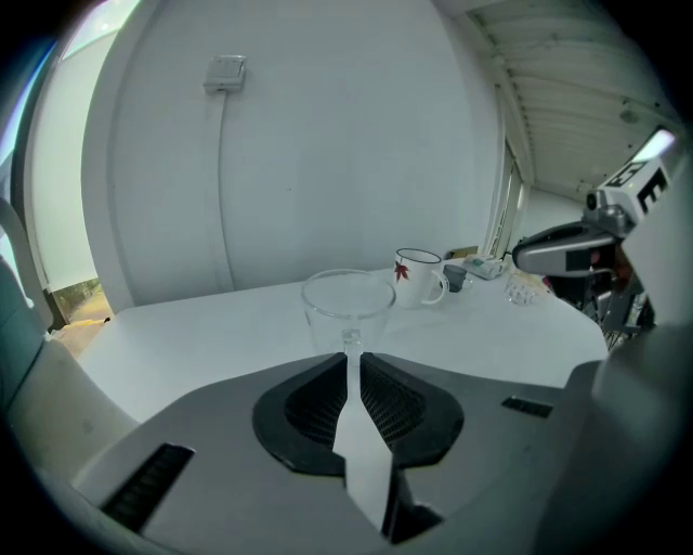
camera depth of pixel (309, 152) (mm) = 351
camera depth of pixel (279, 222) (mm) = 388
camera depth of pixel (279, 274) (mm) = 439
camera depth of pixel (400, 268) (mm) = 261
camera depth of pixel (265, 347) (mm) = 194
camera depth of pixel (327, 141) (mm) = 359
